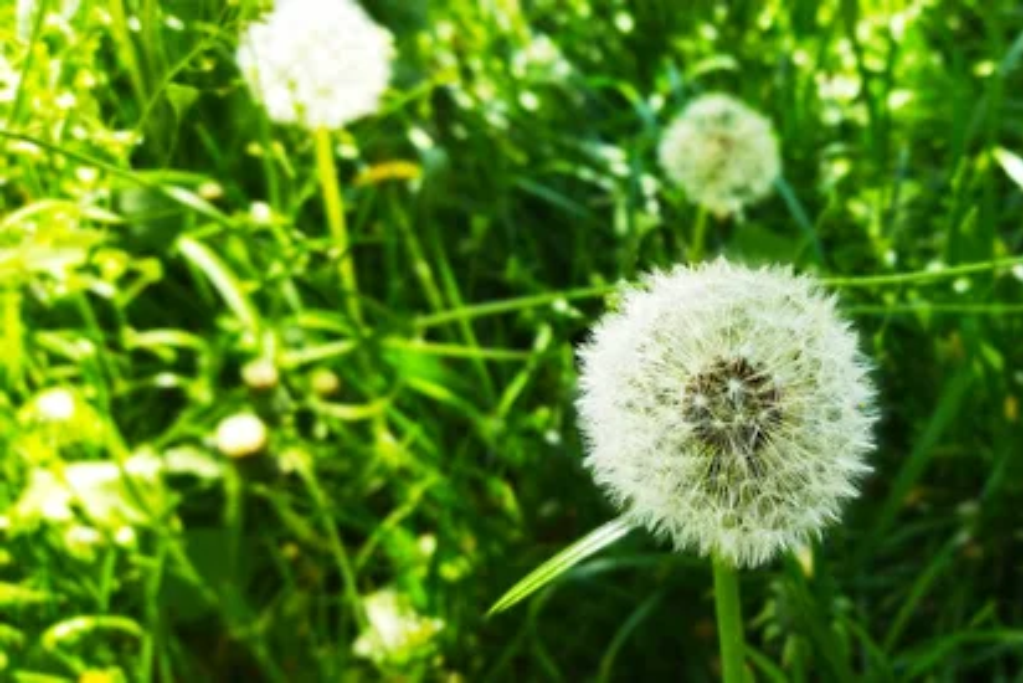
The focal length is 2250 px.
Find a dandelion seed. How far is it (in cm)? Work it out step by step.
Position in the image: (726, 411)
Endpoints: (634, 289), (820, 532)
Span in pixels = √((820 − 634)² + (532 − 289)²) = 306 px
True span ≈ 5.0 cm
Distance from the camera = focal length × true span ÷ span in pixels = 2250 × 5.0 ÷ 306 = 36.8 cm
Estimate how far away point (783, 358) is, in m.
0.37
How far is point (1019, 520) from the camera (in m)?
0.53
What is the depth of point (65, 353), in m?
0.48
